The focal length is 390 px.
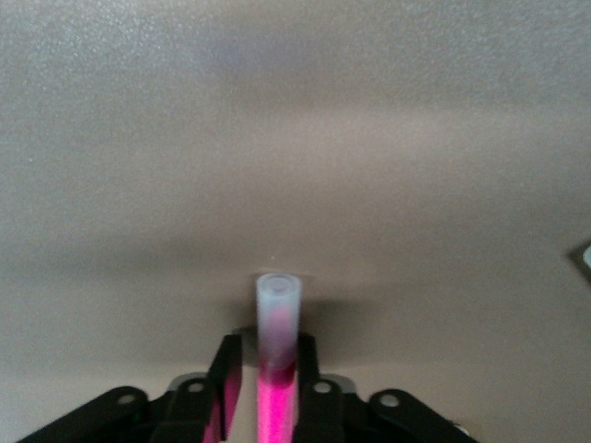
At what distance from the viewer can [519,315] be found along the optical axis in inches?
5.51

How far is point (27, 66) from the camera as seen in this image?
112 mm

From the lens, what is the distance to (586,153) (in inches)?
4.45

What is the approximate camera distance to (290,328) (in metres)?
0.136

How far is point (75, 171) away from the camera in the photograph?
125mm

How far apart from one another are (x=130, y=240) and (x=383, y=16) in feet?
0.352

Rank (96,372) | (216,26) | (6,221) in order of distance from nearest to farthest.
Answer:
(216,26), (6,221), (96,372)

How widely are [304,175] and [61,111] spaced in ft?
0.252

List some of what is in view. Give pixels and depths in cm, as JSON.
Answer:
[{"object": "pink marker", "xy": [276, 384], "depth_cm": 14.2}]

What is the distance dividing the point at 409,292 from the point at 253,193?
2.60 inches

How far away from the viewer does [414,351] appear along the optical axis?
15.1cm

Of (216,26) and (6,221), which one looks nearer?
(216,26)

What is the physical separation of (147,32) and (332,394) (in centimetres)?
11.6

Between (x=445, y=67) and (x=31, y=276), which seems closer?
(x=445, y=67)

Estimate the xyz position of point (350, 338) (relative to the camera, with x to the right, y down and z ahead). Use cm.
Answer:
(2.2, 4.6, 15.0)

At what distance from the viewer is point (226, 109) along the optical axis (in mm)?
114

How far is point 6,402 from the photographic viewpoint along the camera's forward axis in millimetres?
181

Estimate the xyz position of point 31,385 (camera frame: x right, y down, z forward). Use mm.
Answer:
(-122, 76, 174)
